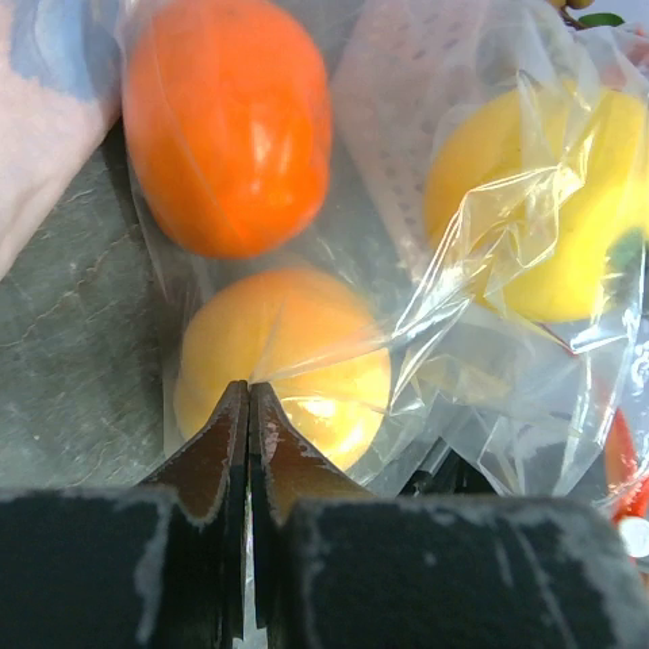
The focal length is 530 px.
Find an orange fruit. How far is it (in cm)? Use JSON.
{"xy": [226, 98], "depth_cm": 15.0}
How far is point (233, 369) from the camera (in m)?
0.16
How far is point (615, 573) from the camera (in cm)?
3.1
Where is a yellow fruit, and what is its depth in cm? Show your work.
Position in the image: (290, 327)
Endpoints: (185, 339), (390, 382)
Size in the image = sqrt((390 - 185)**2 + (382 - 339)**2) = 209 px
True size ~ 6.7 cm
Distance = focal length * true size / size in the image = 530 * 6.7 / 209 = 17.0 cm
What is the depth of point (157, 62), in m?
0.15
